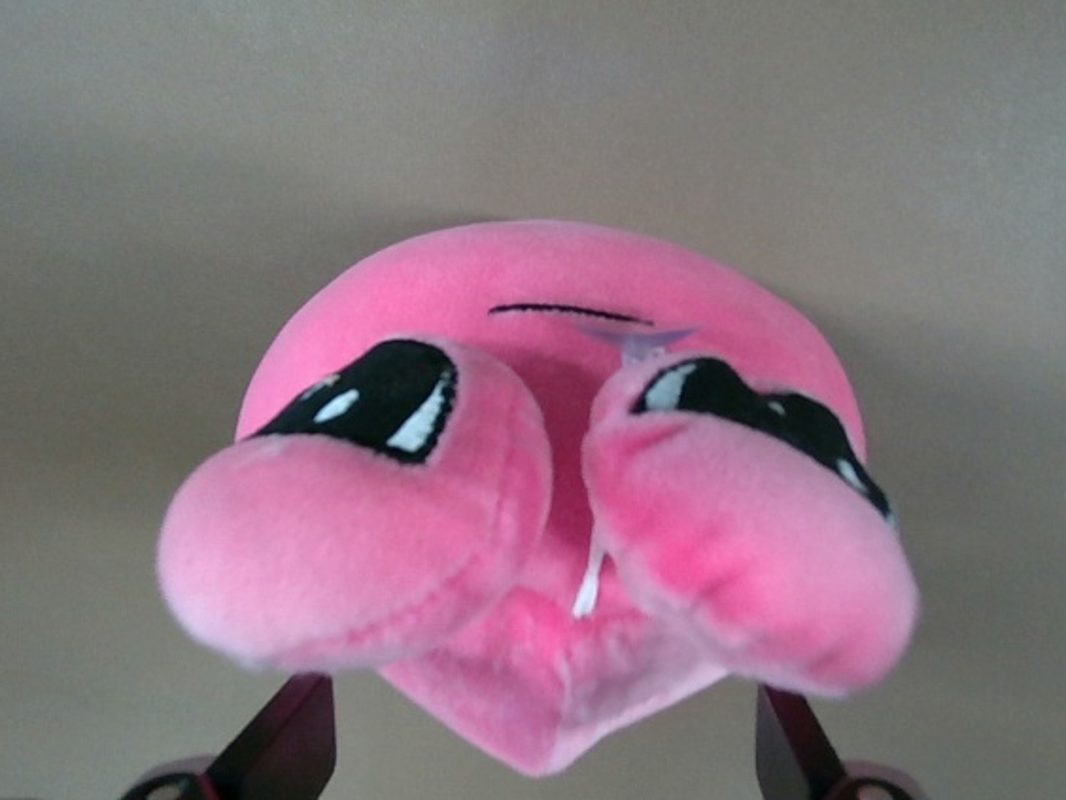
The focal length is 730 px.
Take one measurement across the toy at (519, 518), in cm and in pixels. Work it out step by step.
Actual span ≈ 14.1 cm
Opposite edges: (441, 231), (583, 751)
Apparent span = √((583 − 441)² + (751 − 231)²) = 539 px
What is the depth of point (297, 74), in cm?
25.2
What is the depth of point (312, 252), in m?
0.27
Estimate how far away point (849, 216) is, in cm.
26.3
